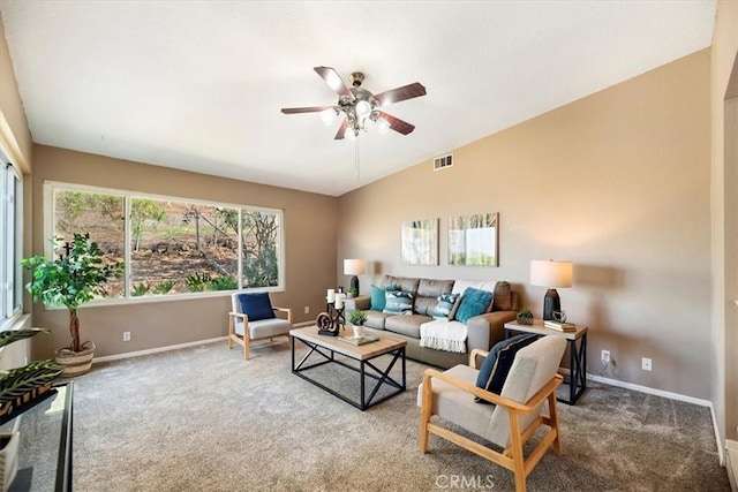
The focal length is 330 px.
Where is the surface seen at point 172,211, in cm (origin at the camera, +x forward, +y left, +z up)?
(473, 286, 50)

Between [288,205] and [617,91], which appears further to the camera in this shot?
[288,205]

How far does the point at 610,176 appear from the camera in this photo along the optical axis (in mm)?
3383

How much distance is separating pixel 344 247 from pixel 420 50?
14.1 ft

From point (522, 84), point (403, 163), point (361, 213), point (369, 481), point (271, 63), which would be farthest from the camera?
point (361, 213)

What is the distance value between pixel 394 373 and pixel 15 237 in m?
4.34

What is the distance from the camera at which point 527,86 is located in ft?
10.7

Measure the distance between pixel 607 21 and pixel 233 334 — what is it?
17.0ft

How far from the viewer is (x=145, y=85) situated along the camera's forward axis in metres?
2.79

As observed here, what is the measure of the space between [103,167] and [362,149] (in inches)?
131

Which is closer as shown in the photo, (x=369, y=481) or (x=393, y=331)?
(x=369, y=481)

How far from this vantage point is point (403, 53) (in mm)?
2658

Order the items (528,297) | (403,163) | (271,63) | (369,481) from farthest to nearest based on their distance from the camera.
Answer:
(403,163) > (528,297) > (271,63) > (369,481)

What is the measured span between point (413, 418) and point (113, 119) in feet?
13.2

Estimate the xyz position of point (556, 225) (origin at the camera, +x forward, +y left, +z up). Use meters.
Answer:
(3.77, -2.17, 0.24)

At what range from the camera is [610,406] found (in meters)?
2.90

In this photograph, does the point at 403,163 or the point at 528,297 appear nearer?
the point at 528,297

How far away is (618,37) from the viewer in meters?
2.65

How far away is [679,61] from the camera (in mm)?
2982

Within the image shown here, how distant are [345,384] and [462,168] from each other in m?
3.27

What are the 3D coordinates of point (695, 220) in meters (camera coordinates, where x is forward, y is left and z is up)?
(2.93, -2.95, 0.23)

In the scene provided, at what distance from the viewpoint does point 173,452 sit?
2.25m

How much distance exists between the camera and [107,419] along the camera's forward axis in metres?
2.66
